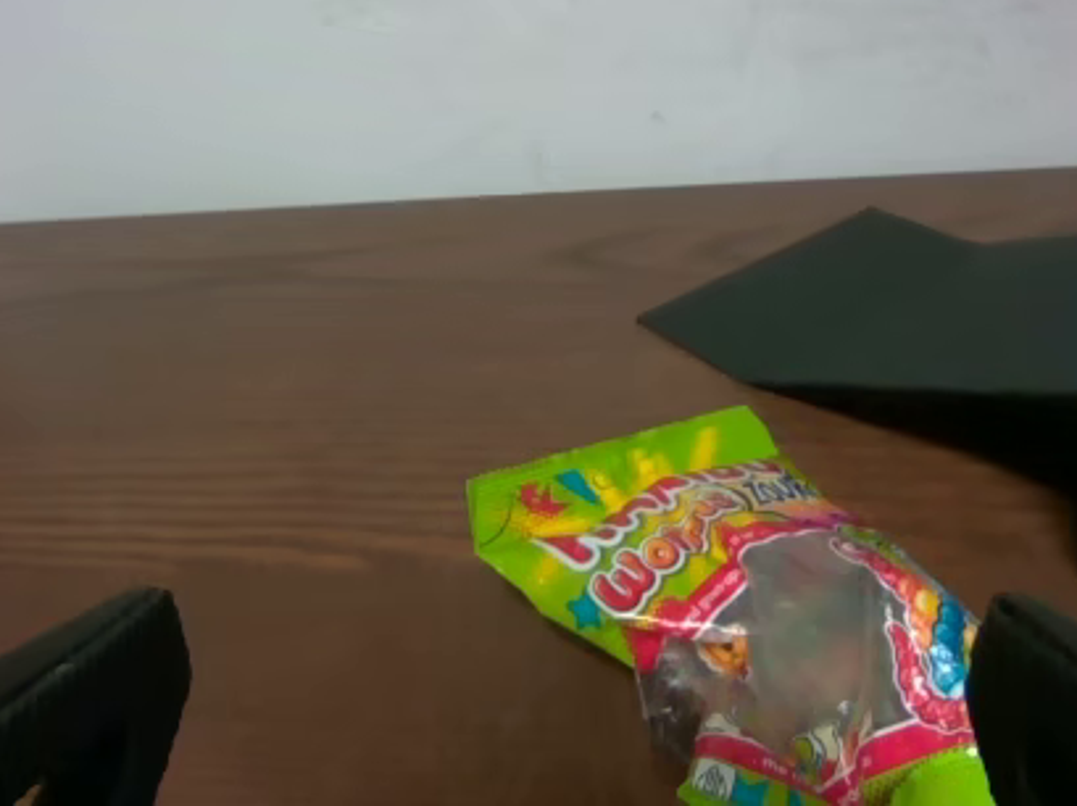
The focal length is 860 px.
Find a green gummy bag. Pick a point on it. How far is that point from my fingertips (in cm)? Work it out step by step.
Where the fingertips would meet: at (561, 634), depth ≈ 9.5 cm
Green gummy bag: at (778, 609), depth ≈ 24.4 cm
Ahead = object depth - fingertip depth = 24.4 - 9.5 = 14.9 cm
Right of the fingertips ≈ 6.0 cm
Down from the fingertips ≈ 4.6 cm
Distance = √(ahead² + right² + down²) = √(14.9² + 6.0² + 4.6²) = 16.7 cm
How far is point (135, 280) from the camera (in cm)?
54.6
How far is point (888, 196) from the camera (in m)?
0.570
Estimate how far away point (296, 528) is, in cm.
34.5
